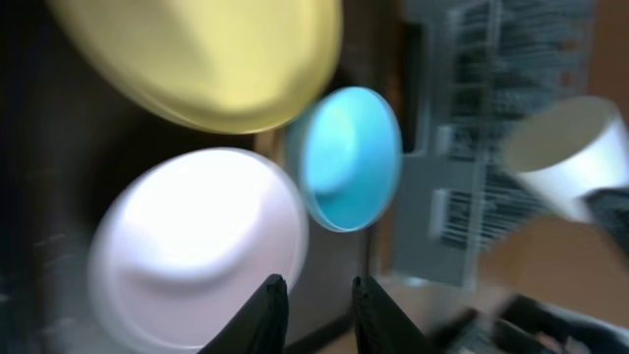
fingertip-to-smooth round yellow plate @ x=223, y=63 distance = 18 cm
